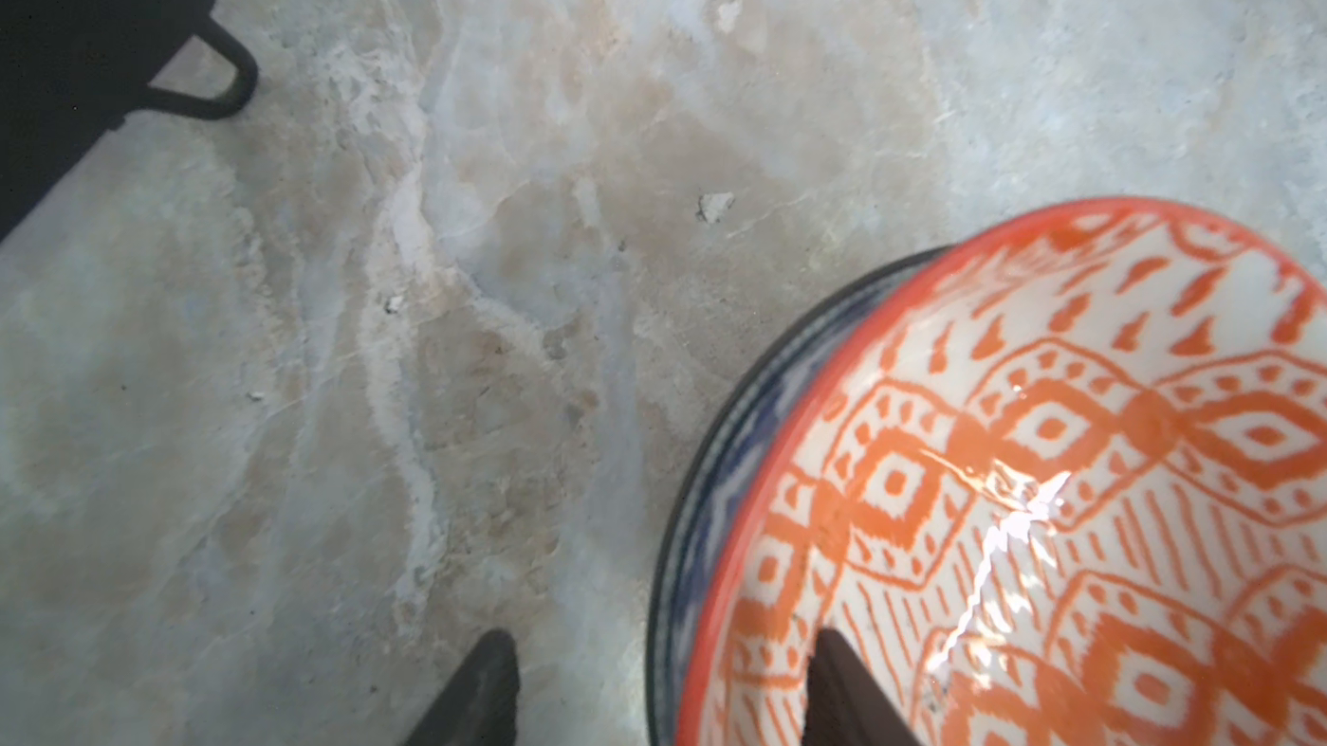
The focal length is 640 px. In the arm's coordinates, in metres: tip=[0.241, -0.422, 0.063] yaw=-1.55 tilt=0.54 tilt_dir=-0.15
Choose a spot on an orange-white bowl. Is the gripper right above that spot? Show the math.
Orange-white bowl: at (1098, 553)
Going straight down, the gripper lands at: (656, 665)
Error right in the image ≈ 0.087 m
Error up in the image ≈ 0.006 m
Image right, in the arm's axes = (cos(yaw), sin(yaw)) = (cos(-1.55), sin(-1.55)) = (0.021, -1.000)
Image up, in the arm's axes = (-sin(yaw), cos(yaw)) = (1.000, 0.021)
Move = error right × image right + error up × image up = 0.087 × (0.021, -1.000) + 0.006 × (1.000, 0.021) = (0.008, -0.087) m
New position = tip + move = (0.241, -0.422) + (0.008, -0.087) = (0.249, -0.509) m
Length of the move = √(0.008² + (-0.087)²) = 0.087 m
Lined up (within 0.02 m)? 0.087 ≥ 0.02, so no
